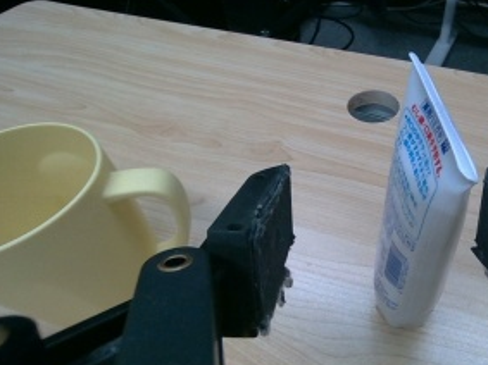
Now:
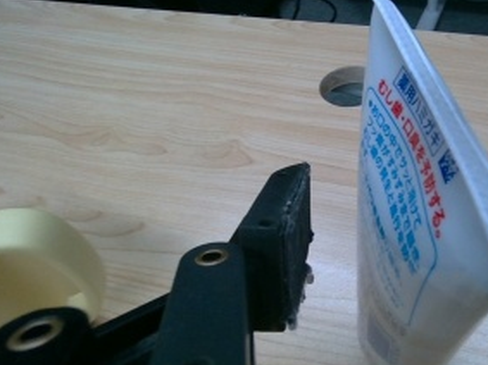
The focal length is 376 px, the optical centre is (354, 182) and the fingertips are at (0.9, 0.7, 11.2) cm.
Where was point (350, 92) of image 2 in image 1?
[372, 111]
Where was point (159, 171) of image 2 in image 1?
[216, 160]
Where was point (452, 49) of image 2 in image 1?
[457, 83]
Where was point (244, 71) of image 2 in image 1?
[285, 86]
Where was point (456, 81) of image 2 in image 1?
[458, 110]
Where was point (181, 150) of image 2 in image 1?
[234, 145]
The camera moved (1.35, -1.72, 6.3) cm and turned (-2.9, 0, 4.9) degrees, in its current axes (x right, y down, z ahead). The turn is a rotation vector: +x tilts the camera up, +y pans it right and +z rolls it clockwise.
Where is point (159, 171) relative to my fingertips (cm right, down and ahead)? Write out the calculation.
In image 1: (216, 160)
Lens distortion: small
With the camera's turn undone = (216, 160) rotated by (2.9, 0, -4.9) degrees = (213, 153)
Shift in x = 213 - 159 = 54 px
Pixels from centre = 213 - 354 = -141 px
Depth = (focal length * move right - pixels from centre * move ahead) / shift = (376 * 1.35 - (-141) * 6.3) / 54 = (507.6 - (-888.3)) / 54 = 1395.9 / 54 = 25.9 cm
Right of the camera = (x - centre x) * depth / focal length = (159 - 354) * 25.9 / 376 = -13.4 cm
Down from the camera = (y - centre y) * depth / focal length = (171 - 182) * 25.9 / 376 = -0.8 cm
Offset = (right, down, depth) - fingertips = (-13.4, -0.8, 25.9) - (0.9, 0.7, 11.2) = (-14.3, -1.5, 14.7) cm
Would closing now pinch that exact spot? no
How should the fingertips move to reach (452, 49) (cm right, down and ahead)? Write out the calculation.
In image 1: (457, 83)
Lens distortion: small
With the camera's turn undone = (457, 83) rotated by (2.9, 0, -4.9) degrees = (449, 54)
Shift in y = 54 - 49 = 5 px, too small to triangulate
Depth by eye ~ 31.0 cm
Right of the camera = (x - centre x) * depth / focal length = (452 - 354) * 31.0 / 376 = 8.1 cm
Down from the camera = (y - centre y) * depth / focal length = (49 - 182) * 31.0 / 376 = -11.0 cm
Offset = (right, down, depth) - fingertips = (8.1, -11.0, 31.0) - (0.9, 0.7, 11.2) = (7.2, -11.7, 19.8) cm
Would closing now pinch that exact spot? no
